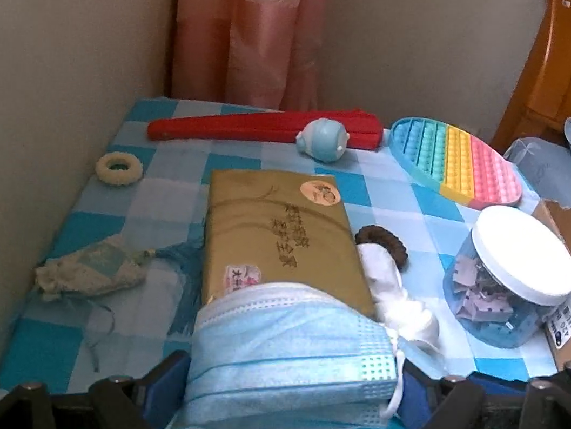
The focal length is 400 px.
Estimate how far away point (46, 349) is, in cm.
21.7
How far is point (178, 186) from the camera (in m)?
0.349
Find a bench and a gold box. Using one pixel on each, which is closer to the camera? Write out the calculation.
Bench: at (39, 354), depth ~ 21.3 cm
Gold box: at (277, 230), depth ~ 24.0 cm
Depths: 21.3 < 24.0
Closer: bench
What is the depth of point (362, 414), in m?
0.122
